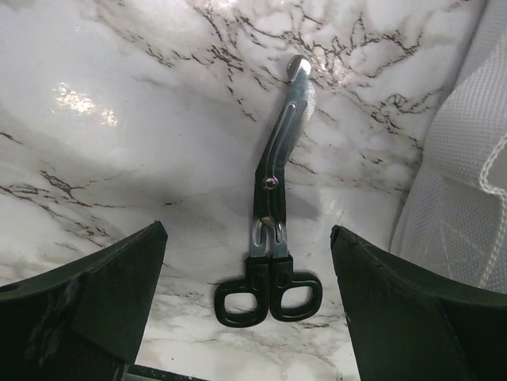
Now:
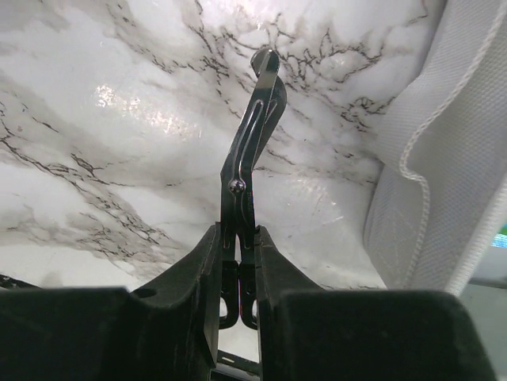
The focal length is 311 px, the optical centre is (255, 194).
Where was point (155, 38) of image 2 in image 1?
[150, 22]
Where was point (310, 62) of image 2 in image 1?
[339, 53]
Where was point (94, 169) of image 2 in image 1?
[72, 189]
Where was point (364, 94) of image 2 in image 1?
[397, 91]
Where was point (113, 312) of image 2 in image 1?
on the gripper
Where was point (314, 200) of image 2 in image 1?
[338, 213]
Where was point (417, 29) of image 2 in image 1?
[460, 15]
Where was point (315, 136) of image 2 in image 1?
[341, 140]
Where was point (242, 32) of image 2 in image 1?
[260, 16]
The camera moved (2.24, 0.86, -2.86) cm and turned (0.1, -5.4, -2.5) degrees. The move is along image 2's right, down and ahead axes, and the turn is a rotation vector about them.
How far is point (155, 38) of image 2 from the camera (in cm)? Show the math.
Same point in image 1: (150, 22)
Lens distortion: small
Corrected for the turn = (150, 22) rotated by (-0.1, 5.4, 2.5) degrees = (189, 23)
Parallax in x = 189 - 155 = 34 px
Pixels from centre = 189 - 255 = -66 px
Depth = (focal length * move right - pixels from centre * move ahead) / parallax = (311 * 2.24 - (-66) * (-2.86)) / 34 = (696.64 - 188.76) / 34 = 507.88 / 34 = 14.9 cm
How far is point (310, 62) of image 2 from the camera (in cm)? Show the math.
Same point in image 1: (339, 53)
Lens distortion: small
Corrected for the turn = (339, 53) rotated by (-0.1, 5.4, 2.5) degrees = (378, 54)
Parallax in x = 378 - 310 = 68 px
Pixels from centre = 378 - 255 = 123 px
Depth = (focal length * move right - pixels from centre * move ahead) / parallax = (311 * 2.24 - 123 * (-2.86)) / 68 = (696.64 - (-351.78)) / 68 = 1048.42 / 68 = 15.4 cm
